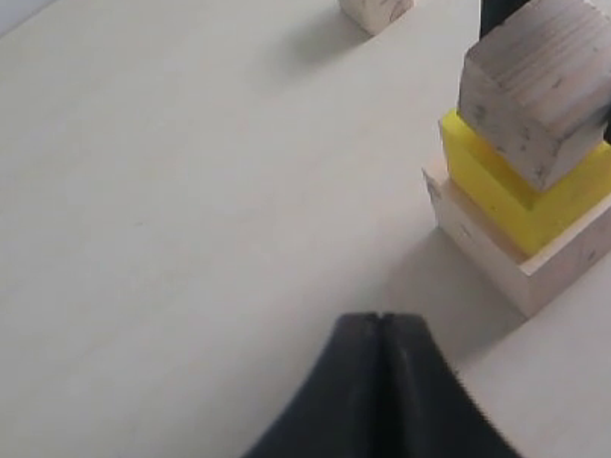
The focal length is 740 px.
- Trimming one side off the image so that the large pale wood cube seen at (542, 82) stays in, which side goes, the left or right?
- left
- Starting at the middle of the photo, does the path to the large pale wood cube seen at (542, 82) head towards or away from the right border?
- towards
